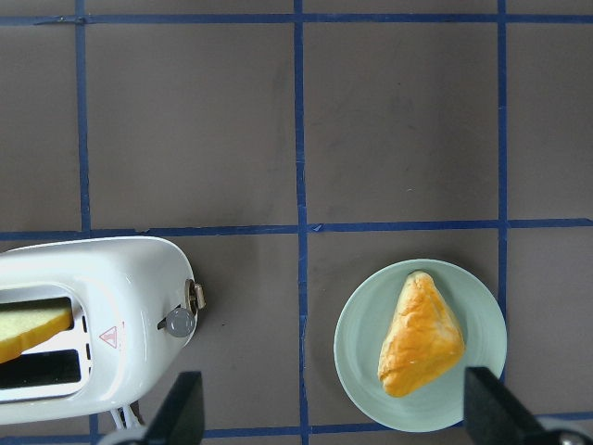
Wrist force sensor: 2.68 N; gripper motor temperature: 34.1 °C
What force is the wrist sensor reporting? 2.68 N
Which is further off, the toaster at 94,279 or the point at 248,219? the point at 248,219
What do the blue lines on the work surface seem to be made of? Strips of blue tape
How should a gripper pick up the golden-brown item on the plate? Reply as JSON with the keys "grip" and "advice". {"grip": "gentle", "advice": "Close the jaws lightly across its narrower sides and lift straight up, so it isn't crushed."}
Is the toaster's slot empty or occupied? One of the toaster's slots has a piece of bread sticking out of it.
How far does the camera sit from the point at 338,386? 51cm
